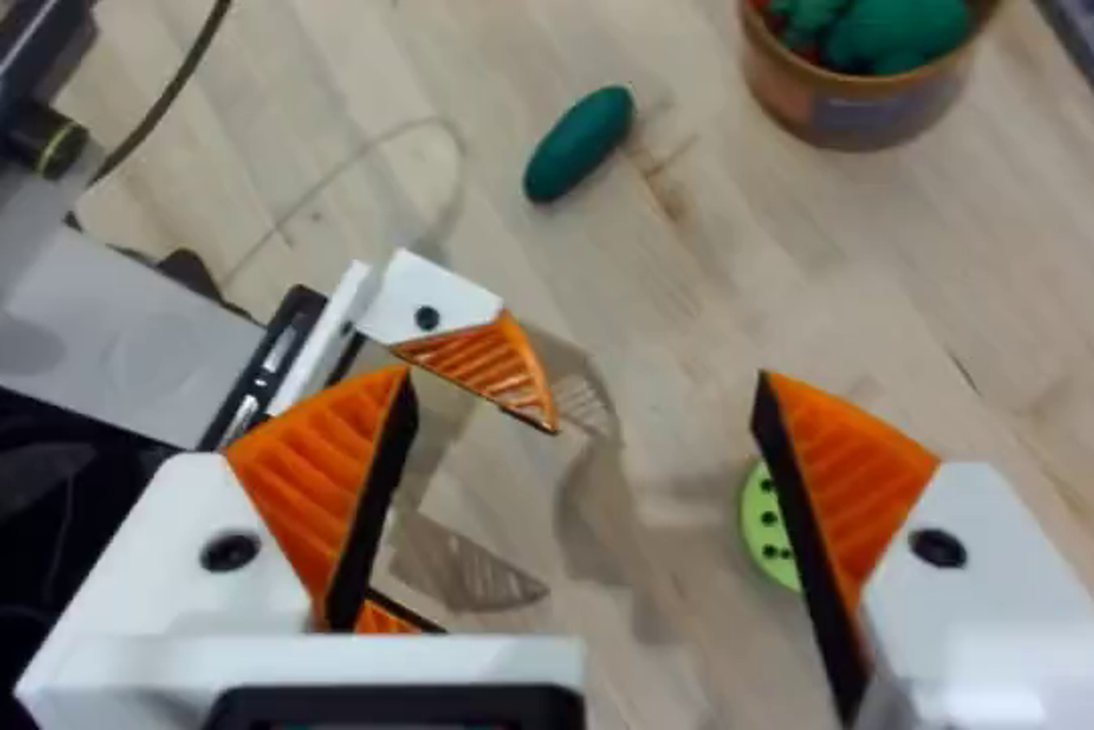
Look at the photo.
| true length of the green vegetable seen at [588, 132] | 9.0 cm. |
| the green vegetable seen at [588, 132] physical width | 3.8 cm. |
| range to the green vegetable seen at [588, 132] | 46.4 cm. |
| lens-to-bucket distance | 41.2 cm. |
